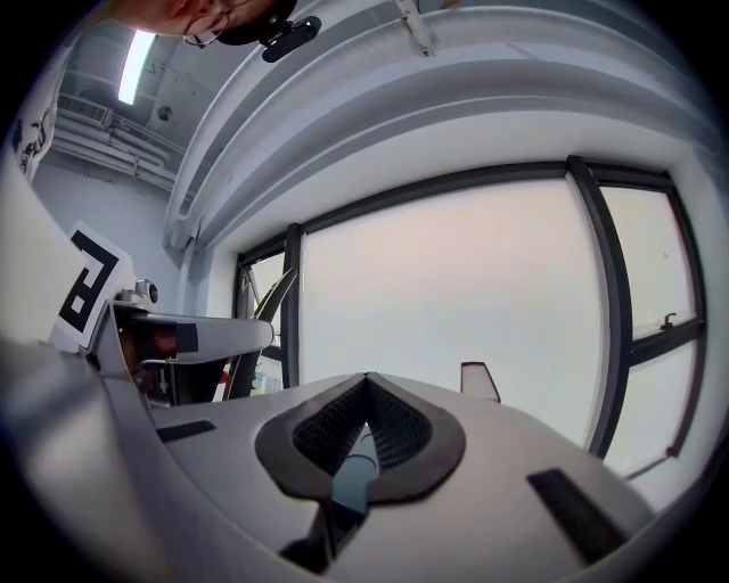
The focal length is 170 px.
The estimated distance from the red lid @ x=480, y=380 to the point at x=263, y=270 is 174.0 cm.
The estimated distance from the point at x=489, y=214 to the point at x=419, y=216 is 32.4 cm.
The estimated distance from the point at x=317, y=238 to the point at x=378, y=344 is 77.8 cm.
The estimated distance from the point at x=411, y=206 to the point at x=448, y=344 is 68.1 cm.
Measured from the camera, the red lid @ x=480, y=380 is 21.5 cm away.
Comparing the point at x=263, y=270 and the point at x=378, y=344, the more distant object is the point at x=263, y=270.
